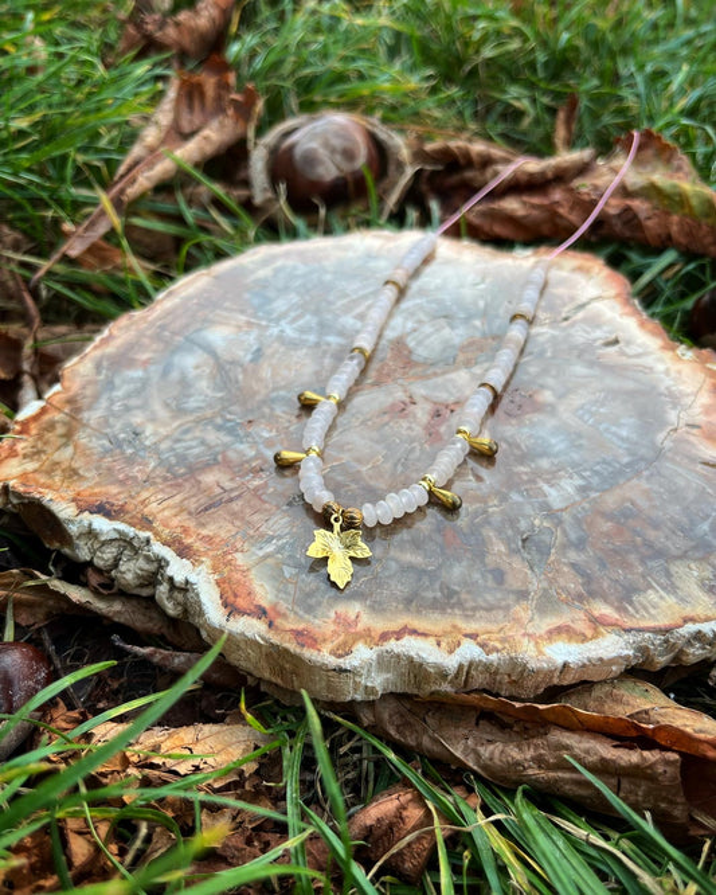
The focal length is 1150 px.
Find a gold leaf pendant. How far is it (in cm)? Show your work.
Position in the image: (339, 550)
Endpoints: (331, 520), (349, 579)
Span in the image = √((349 − 331)² + (579 − 520)²) = 62 px
Actual span ≈ 1.2 cm
Distance = focal length × actual span / span in the image = 1150 × 1.2 / 62 = 22.3 cm
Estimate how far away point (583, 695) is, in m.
0.216
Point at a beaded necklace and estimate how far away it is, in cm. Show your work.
Position in the image: (468, 418)
Endpoints: (310, 555), (637, 132)
Span in the image = √((637 − 310)² + (555 − 132)²) = 535 px
Actual span ≈ 10.8 cm
Distance = focal length × actual span / span in the image = 1150 × 10.8 / 535 = 23.2 cm
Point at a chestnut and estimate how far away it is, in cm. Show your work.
Position in the image: (325, 161)
Endpoints: (273, 183), (375, 141)
Span in the image = √((375 − 273)² + (183 − 141)²) = 110 px
Actual span ≈ 3.3 cm
Distance = focal length × actual span / span in the image = 1150 × 3.3 / 110 = 34.5 cm
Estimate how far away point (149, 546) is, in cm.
21.9
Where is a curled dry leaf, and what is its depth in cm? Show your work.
Position in the image: (539, 755)
Endpoints: (356, 710), (713, 806)
Span in the image = √((713 − 356)² + (806 − 710)²) = 370 px
Actual span ≈ 6.8 cm
Distance = focal length × actual span / span in the image = 1150 × 6.8 / 370 = 21.1 cm
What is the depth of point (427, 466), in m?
0.232
